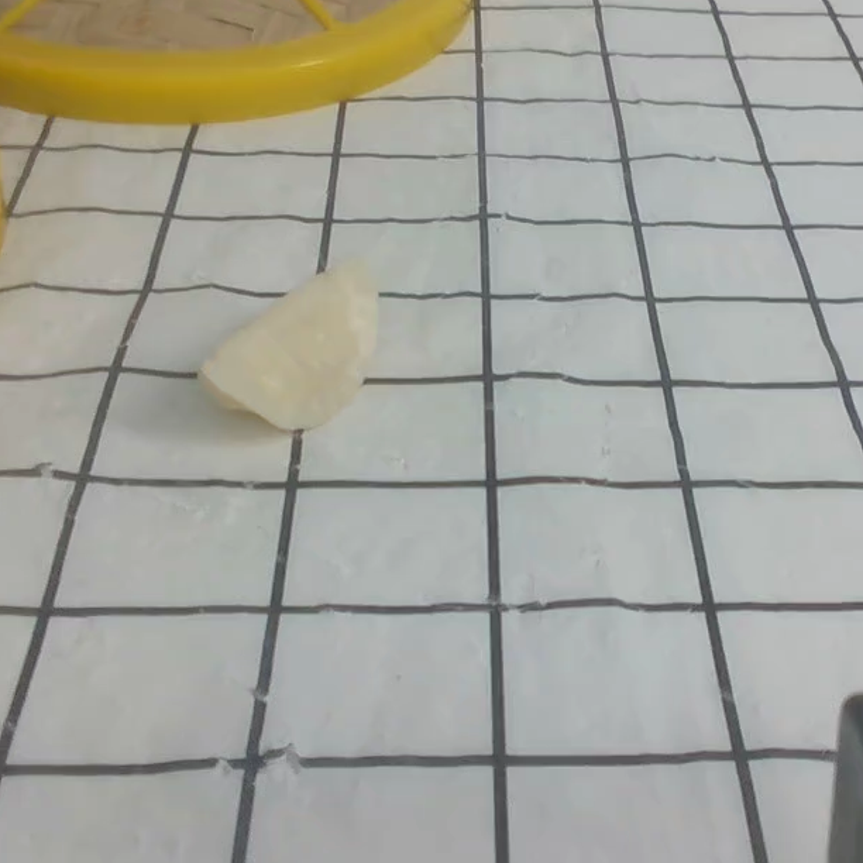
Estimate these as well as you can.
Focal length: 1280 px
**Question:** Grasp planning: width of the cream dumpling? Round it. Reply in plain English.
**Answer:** A grasp on the cream dumpling requires a jaw opening of about 3 cm.

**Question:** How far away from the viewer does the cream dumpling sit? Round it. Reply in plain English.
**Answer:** The camera depth at the cream dumpling is 32 cm.

